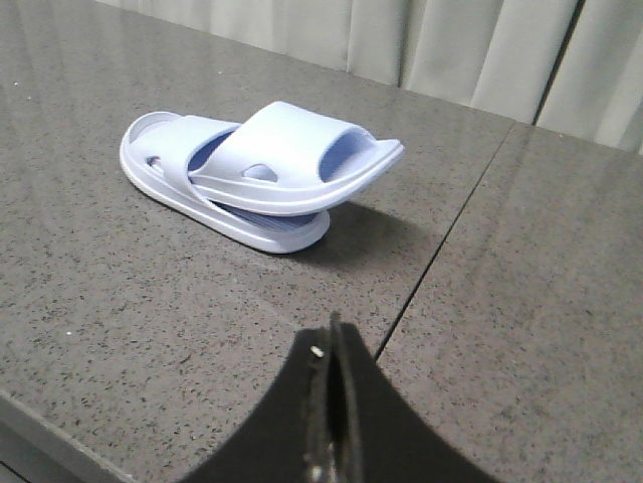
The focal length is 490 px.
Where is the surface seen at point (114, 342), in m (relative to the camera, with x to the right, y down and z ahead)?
(-0.131, 0.072, 0.319)

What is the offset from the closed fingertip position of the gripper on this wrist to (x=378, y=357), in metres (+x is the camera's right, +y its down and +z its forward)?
(0.037, 0.054, 0.216)

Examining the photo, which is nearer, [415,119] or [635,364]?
[635,364]

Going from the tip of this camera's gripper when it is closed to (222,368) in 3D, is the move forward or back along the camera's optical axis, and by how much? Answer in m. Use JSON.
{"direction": "forward", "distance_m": 0.194}

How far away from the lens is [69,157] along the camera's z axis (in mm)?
492

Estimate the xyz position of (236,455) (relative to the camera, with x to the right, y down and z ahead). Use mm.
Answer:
(-11, 30, 67)

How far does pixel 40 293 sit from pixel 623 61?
655 mm

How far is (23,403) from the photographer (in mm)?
280

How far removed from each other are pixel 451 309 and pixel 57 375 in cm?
26.7

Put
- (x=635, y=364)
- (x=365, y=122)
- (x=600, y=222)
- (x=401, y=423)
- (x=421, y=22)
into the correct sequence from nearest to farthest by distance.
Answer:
1. (x=401, y=423)
2. (x=635, y=364)
3. (x=600, y=222)
4. (x=365, y=122)
5. (x=421, y=22)

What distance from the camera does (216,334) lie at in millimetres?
332

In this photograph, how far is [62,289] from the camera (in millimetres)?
352

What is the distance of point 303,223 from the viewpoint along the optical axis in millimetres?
398

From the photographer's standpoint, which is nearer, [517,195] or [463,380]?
[463,380]

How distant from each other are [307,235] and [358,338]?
0.295 metres

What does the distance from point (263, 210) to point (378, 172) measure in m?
0.090

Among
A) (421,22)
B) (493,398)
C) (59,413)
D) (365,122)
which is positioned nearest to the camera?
(59,413)

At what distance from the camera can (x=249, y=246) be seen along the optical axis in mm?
405

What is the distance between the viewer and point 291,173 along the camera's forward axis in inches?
14.08

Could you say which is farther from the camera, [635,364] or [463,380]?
[635,364]

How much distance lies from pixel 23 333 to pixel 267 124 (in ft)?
0.721

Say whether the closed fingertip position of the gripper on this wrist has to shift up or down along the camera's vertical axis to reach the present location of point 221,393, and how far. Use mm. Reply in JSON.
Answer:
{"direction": "down", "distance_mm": 66}

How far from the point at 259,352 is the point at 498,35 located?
531 mm

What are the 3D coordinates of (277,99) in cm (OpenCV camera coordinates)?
(-5.4, -17.3, 65.7)

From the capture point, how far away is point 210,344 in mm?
325

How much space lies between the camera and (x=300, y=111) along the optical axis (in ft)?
1.322

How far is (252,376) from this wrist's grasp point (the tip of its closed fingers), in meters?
0.205
